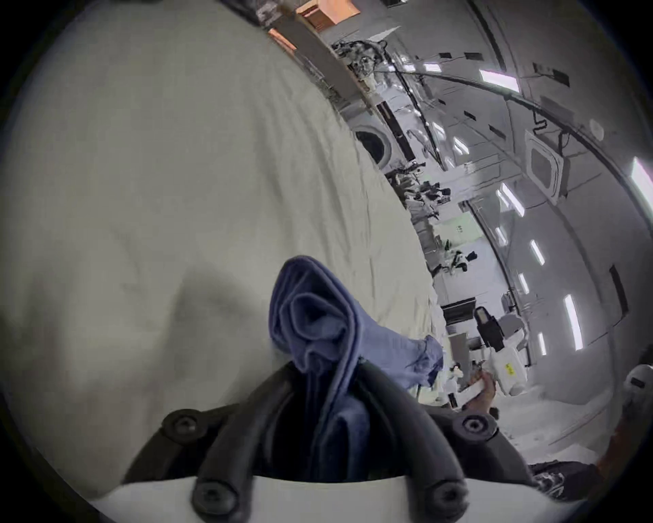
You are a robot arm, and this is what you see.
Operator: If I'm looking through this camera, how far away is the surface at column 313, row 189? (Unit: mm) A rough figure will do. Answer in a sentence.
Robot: Relative to the camera, the surface at column 313, row 189 sits at a depth of 270 millimeters.
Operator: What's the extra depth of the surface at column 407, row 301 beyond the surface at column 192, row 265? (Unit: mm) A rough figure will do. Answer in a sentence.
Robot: With the surface at column 192, row 265 set to zero depth, the surface at column 407, row 301 sits at 433 millimeters.
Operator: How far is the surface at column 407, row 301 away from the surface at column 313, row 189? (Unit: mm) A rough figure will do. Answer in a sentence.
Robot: Between the surface at column 407, row 301 and the surface at column 313, row 189, the distance is 439 millimeters.
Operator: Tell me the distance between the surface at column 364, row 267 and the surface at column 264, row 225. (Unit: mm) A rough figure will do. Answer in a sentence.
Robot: The surface at column 364, row 267 and the surface at column 264, row 225 sit about 219 millimeters from each other.
